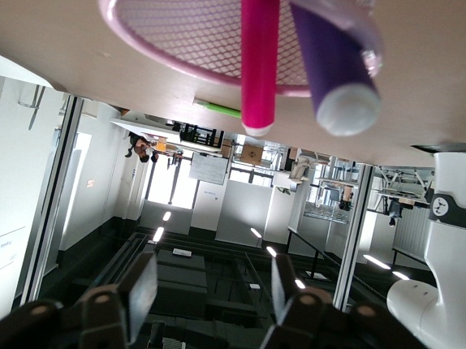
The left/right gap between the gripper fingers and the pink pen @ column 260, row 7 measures 2 centimeters to the right.
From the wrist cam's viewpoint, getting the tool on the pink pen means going up.
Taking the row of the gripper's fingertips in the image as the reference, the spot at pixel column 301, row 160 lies above it.
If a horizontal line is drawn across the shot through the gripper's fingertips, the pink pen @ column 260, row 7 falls above it.
